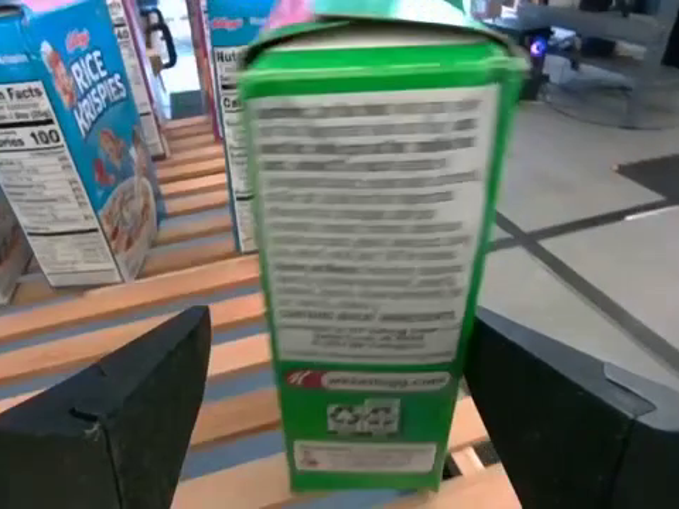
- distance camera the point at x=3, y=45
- Approximately 14.8 centimeters
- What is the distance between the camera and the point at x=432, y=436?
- Approximately 11.7 centimeters
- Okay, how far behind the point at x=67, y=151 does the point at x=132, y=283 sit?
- Approximately 4.4 centimeters
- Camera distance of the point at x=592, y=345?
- Approximately 148.9 centimeters
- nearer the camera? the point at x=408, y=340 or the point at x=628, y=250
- The point at x=408, y=340
